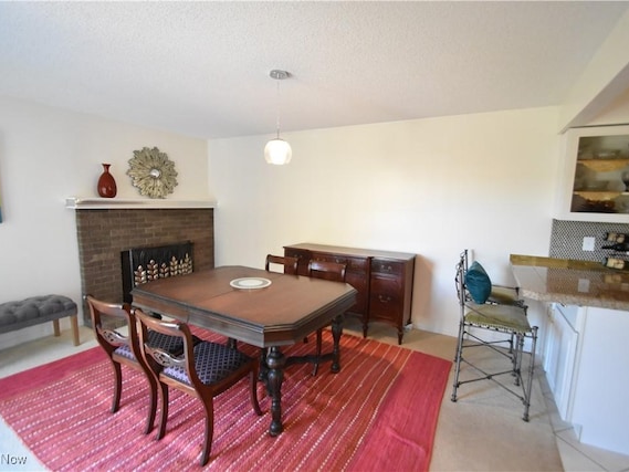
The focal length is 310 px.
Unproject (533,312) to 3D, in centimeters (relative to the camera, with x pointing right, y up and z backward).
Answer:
(209, -73, -292)

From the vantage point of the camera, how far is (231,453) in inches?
68.6

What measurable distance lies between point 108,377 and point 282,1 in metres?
2.83

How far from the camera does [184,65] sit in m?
2.14

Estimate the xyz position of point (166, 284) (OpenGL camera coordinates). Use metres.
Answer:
(-1.14, -0.38, -2.41)

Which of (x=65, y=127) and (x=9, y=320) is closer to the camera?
(x=9, y=320)

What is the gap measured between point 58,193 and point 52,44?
6.09ft

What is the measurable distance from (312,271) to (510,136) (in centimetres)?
229

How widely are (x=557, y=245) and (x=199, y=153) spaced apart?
456 cm

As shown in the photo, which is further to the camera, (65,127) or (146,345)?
(65,127)

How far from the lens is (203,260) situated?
478cm

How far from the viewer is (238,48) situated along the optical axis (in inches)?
73.3

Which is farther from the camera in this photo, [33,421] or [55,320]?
[55,320]

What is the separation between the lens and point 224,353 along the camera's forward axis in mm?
1926

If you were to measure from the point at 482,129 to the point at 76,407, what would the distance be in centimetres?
402

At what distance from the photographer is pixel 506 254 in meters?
3.00

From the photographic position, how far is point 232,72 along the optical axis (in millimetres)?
2213

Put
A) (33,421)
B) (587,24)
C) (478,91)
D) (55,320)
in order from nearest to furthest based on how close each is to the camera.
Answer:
1. (587,24)
2. (33,421)
3. (478,91)
4. (55,320)

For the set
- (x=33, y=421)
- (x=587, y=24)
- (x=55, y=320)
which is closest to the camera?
(x=587, y=24)

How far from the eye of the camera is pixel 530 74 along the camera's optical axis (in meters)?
2.12

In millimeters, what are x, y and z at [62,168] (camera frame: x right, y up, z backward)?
(-2624, 702, -3258)

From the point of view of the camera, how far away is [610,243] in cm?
256

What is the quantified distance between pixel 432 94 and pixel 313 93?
990 mm
